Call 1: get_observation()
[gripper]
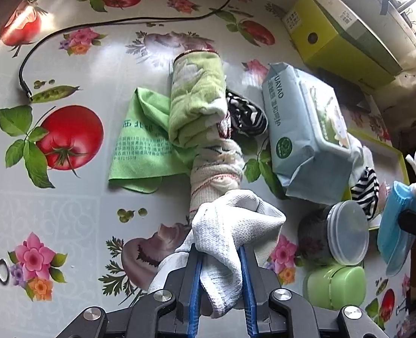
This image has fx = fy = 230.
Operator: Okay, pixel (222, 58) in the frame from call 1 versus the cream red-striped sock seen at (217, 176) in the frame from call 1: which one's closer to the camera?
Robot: The cream red-striped sock seen at (217, 176) in the frame from call 1.
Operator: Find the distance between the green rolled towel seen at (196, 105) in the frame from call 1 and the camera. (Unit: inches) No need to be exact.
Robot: 7in.
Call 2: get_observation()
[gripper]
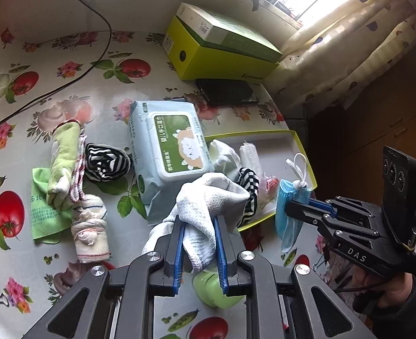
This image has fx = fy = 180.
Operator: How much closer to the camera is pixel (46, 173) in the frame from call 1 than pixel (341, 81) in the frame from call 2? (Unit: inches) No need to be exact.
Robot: 18in.
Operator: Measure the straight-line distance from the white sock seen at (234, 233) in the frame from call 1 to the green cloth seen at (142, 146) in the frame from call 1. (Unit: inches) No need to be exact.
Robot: 5in.
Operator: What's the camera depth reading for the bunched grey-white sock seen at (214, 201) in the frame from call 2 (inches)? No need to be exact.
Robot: 5in.
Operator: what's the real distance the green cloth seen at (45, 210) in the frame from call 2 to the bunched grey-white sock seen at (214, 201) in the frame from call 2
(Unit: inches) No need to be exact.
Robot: 9in.
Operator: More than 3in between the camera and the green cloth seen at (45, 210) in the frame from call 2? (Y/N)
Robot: Y.
